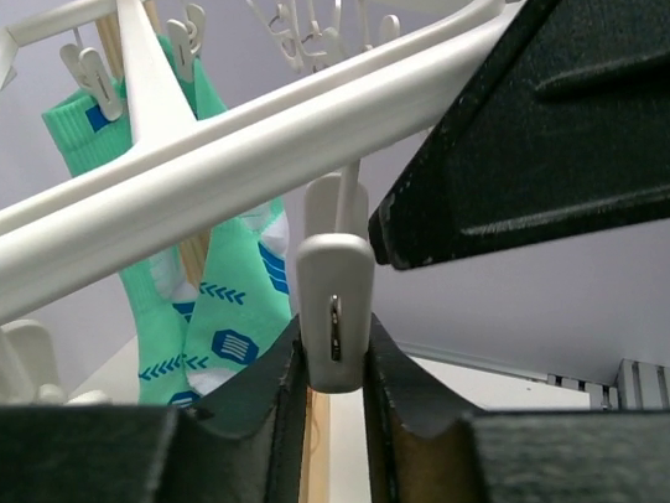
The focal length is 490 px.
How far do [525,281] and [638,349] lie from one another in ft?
0.578

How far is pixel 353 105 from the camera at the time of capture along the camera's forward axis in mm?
94

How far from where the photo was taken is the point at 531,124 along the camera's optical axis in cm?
8.9

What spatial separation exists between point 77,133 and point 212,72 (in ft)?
1.290

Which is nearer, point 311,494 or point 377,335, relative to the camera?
point 377,335

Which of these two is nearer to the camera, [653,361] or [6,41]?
[6,41]

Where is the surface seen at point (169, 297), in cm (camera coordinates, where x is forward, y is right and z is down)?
(42.9, -14.7, 4.1)

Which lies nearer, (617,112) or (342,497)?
(617,112)

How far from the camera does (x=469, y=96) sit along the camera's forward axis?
89 millimetres

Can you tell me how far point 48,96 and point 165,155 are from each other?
0.666 meters

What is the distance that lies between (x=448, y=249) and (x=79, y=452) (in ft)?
0.231

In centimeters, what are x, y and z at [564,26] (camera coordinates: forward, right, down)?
(8.6, 4.1, -4.0)

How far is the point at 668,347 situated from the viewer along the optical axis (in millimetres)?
617

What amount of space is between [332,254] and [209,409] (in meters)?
0.039

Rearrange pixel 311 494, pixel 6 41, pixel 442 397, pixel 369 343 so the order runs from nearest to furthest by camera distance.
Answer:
pixel 442 397
pixel 369 343
pixel 6 41
pixel 311 494

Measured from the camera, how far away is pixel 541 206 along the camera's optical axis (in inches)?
3.48

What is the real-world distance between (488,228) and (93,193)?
0.075 metres

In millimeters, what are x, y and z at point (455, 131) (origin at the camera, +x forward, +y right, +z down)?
(91, 22, -22)

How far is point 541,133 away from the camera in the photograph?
0.089m

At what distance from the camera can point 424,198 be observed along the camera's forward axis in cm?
9.1

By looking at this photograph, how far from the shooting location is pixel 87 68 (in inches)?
12.81

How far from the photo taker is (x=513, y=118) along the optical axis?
0.090m

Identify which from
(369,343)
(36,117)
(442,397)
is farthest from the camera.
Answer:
(36,117)
